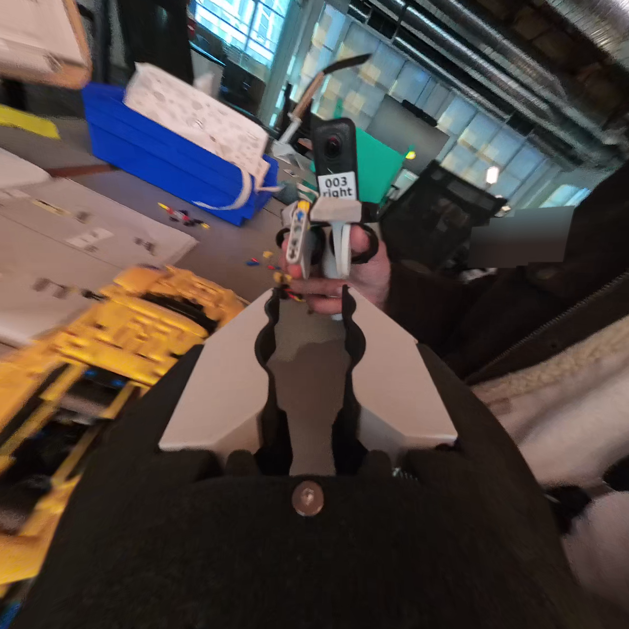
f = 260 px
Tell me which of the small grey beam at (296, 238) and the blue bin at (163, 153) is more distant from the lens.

the blue bin

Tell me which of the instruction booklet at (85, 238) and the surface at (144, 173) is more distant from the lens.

the surface at (144, 173)

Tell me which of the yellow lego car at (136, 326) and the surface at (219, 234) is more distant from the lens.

the surface at (219, 234)

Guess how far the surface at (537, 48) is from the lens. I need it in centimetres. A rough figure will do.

368 cm

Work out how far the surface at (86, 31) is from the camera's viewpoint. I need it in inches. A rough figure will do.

127 in

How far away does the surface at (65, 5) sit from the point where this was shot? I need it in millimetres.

293 mm

